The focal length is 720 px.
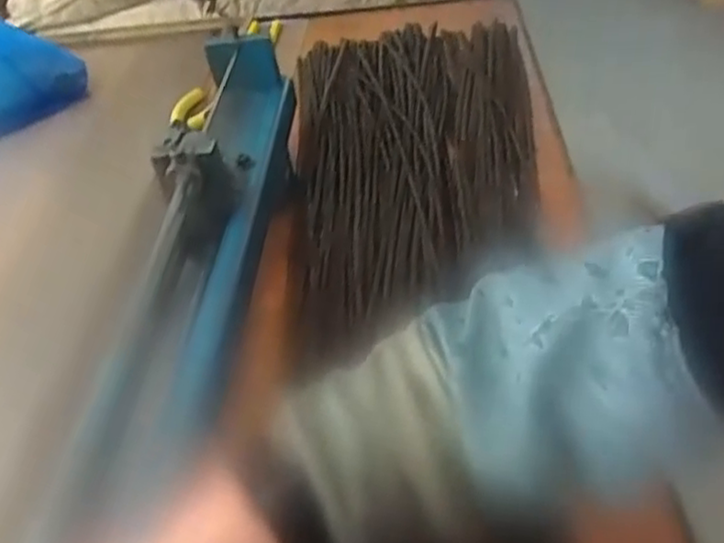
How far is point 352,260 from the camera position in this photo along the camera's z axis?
0.685 meters

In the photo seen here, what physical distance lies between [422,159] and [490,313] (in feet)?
1.355

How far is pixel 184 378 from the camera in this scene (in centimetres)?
69.4

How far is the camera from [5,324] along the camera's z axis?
1184 mm

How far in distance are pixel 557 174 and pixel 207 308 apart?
1.199 feet

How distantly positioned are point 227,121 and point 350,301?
20.8cm

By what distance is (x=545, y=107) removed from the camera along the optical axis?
2.593ft

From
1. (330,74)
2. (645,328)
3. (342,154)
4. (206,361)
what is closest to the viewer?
(645,328)

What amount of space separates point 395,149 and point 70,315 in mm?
699

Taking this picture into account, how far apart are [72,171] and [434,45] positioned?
0.547 metres

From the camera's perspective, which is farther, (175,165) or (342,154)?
(342,154)

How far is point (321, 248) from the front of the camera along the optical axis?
67.3cm

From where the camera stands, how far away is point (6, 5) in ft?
5.483

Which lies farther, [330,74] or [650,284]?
[330,74]

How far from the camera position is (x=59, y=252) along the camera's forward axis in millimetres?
1120

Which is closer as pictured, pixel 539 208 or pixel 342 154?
pixel 539 208

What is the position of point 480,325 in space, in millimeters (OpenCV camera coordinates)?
(54, 24, 326)

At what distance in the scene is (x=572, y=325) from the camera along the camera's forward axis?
0.909 feet

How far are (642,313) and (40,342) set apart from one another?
1.145 metres

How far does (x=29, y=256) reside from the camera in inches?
44.10

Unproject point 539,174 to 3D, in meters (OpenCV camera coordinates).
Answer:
(0.178, -0.097, 0.705)

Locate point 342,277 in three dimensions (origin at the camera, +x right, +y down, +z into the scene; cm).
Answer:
(-1.7, 0.5, 66.9)

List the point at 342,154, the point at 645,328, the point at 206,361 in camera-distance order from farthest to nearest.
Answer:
the point at 342,154 > the point at 206,361 > the point at 645,328
